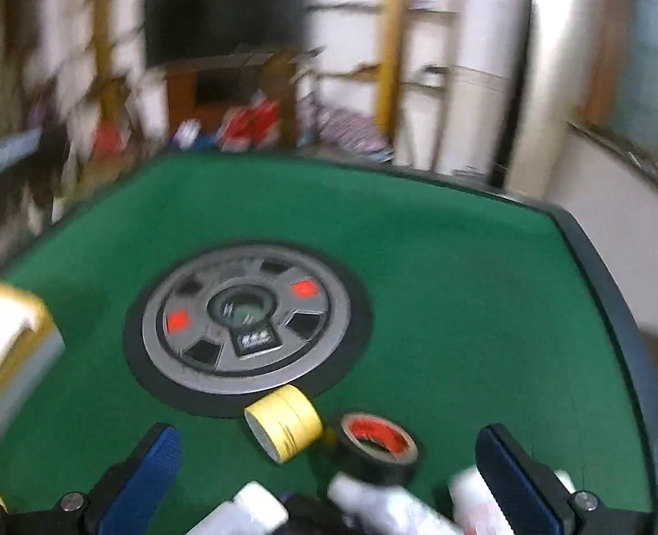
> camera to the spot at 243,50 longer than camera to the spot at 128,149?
Nope
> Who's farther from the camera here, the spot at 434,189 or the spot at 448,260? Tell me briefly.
Probably the spot at 434,189.
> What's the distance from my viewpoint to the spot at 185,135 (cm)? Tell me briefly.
225 centimetres, roughly.
